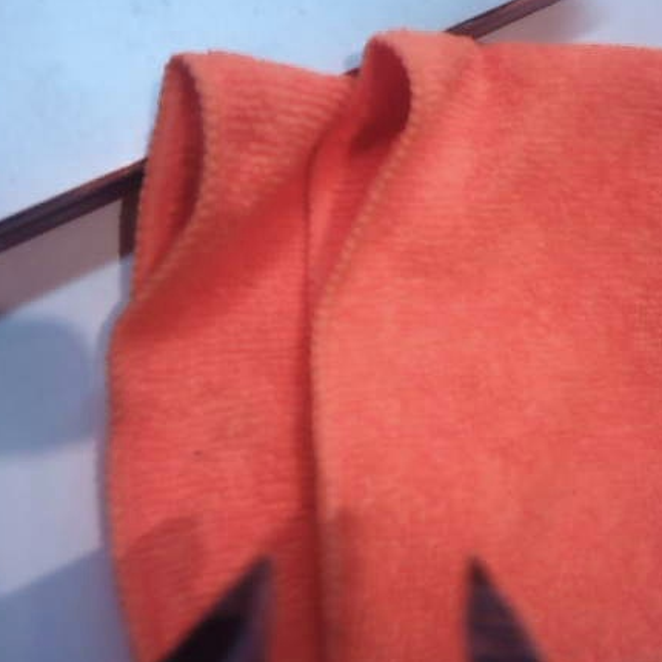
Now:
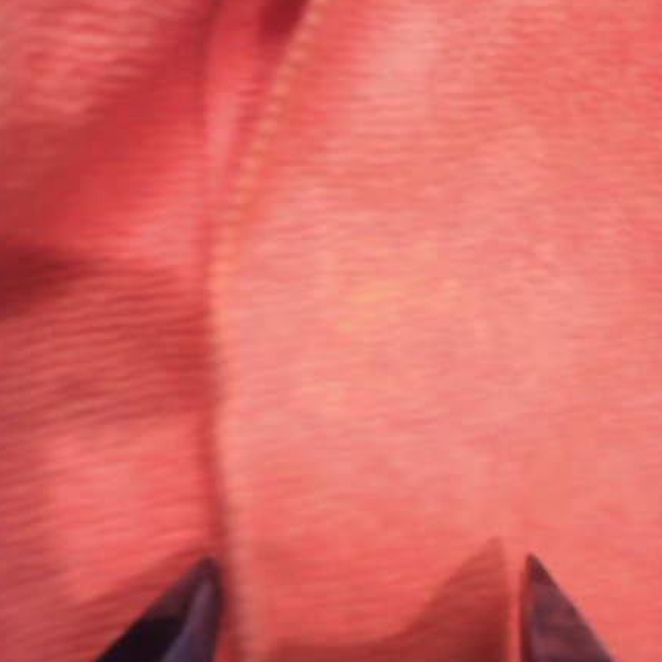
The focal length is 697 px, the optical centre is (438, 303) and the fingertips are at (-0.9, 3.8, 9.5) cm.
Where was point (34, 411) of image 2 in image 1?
[185, 407]
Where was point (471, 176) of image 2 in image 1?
[492, 257]
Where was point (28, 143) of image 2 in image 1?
[220, 225]
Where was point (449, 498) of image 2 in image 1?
[471, 489]
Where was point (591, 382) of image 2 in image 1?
[575, 413]
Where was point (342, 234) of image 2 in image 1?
[401, 294]
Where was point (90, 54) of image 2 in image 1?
[259, 169]
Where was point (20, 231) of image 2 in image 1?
[200, 281]
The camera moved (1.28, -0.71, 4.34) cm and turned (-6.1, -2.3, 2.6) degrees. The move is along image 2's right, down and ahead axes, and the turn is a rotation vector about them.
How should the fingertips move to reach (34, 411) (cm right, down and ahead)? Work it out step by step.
In image 1: (185, 407)
Lens distortion: small
Without the rotation = (185, 407) rotated by (6.1, 2.3, -2.6) degrees = (222, 342)
Shift in x = 222 - 34 = 188 px
Pixels from centre = 222 - 438 = -216 px
Depth = (focal length × move right - pixels from centre × move ahead) / shift = (697 × 1.28 - (-216) × 4.34) / 188 = (892.16 - (-937.44)) / 188 = 1829.6 / 188 = 9.7 cm
Right of the camera = (x - centre x) × depth / focal length = (34 - 438) × 9.7 / 697 = -5.6 cm
Down from the camera = (y - centre y) × depth / focal length = (411 - 303) × 9.7 / 697 = 1.5 cm
Offset = (right, down, depth) - fingertips = (-5.6, 1.5, 9.7) - (-0.9, 3.8, 9.5) = (-4.7, -2.3, 0.2) cm
Would the fingertips close on that exact spot? maybe
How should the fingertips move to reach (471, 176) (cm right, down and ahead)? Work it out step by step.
In image 1: (492, 257)
Lens distortion: small
Without the rotation = (492, 257) rotated by (6.1, 2.3, -2.6) degrees = (517, 178)
Shift in x = 517 - 471 = 46 px
Pixels from centre = 517 - 438 = 79 px
Depth = (focal length × move right - pixels from centre × move ahead) / shift = (697 × 1.28 - 79 × 4.34) / 46 = (892.16 - 342.86) / 46 = 549.3 / 46 = 11.9 cm
Right of the camera = (x - centre x) × depth / focal length = (471 - 438) × 11.9 / 697 = 0.6 cm
Down from the camera = (y - centre y) × depth / focal length = (176 - 303) × 11.9 / 697 = -2.2 cm
Offset = (right, down, depth) - fingertips = (0.6, -2.2, 11.9) - (-0.9, 3.8, 9.5) = (1.5, -6.0, 2.4) cm
Would the fingertips close on that exact spot? no
